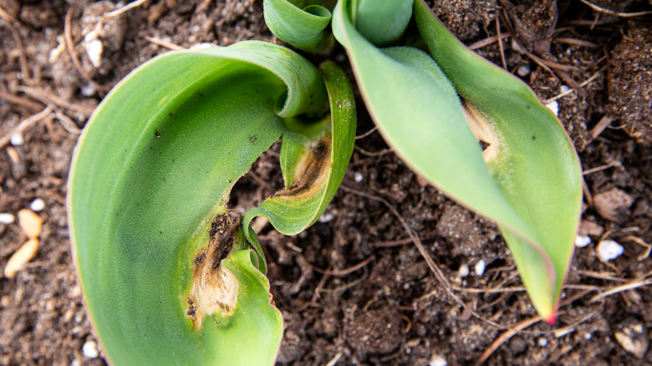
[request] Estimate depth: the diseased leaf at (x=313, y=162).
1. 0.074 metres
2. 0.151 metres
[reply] 2. 0.151 metres
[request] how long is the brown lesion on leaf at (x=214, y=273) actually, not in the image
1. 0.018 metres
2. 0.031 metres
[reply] 2. 0.031 metres
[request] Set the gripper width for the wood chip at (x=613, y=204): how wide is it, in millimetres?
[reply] 11 millimetres.
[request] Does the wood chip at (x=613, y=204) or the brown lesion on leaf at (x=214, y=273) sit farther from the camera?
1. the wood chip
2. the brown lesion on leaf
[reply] 1. the wood chip
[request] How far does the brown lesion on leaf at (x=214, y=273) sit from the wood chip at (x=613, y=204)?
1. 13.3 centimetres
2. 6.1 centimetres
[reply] 1. 13.3 centimetres
